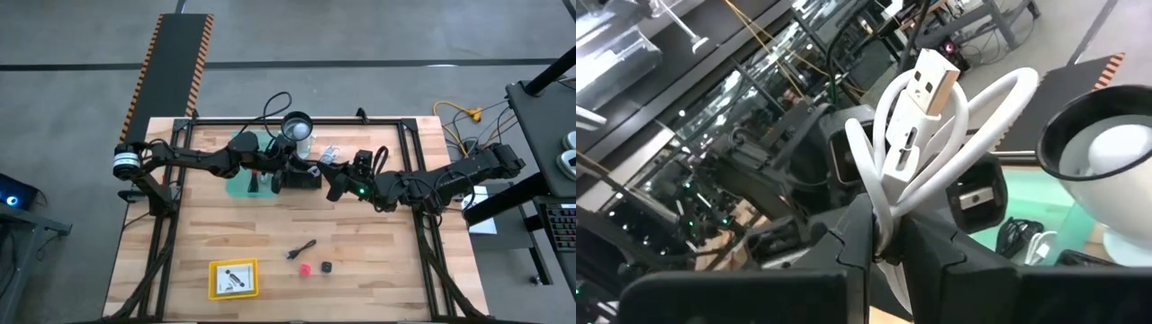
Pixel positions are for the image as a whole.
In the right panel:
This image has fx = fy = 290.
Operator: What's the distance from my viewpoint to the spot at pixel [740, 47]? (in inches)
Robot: The camera sees the spot at pixel [740, 47] at a depth of 165.7 in.
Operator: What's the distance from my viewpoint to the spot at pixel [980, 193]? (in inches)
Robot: The camera sees the spot at pixel [980, 193] at a depth of 8.3 in.
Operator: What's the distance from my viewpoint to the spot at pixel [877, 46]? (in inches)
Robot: The camera sees the spot at pixel [877, 46] at a depth of 187.2 in.
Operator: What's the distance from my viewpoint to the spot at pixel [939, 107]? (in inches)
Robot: The camera sees the spot at pixel [939, 107] at a depth of 3.3 in.
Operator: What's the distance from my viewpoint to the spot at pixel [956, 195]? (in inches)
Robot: The camera sees the spot at pixel [956, 195] at a depth of 7.9 in.
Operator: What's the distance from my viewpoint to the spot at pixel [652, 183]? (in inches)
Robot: The camera sees the spot at pixel [652, 183] at a depth of 147.8 in.
